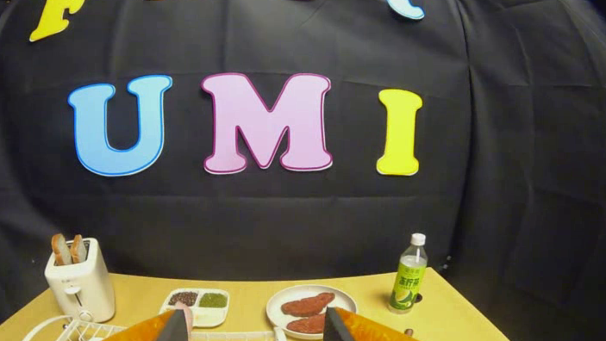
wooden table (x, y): (459, 332)
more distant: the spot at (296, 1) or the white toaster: The spot at (296, 1)
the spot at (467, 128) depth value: 37 inches
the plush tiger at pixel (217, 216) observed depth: Not in frame
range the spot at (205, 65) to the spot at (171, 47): 5 inches
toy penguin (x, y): No toy penguin visible
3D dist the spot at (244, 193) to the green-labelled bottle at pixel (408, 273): 19 inches
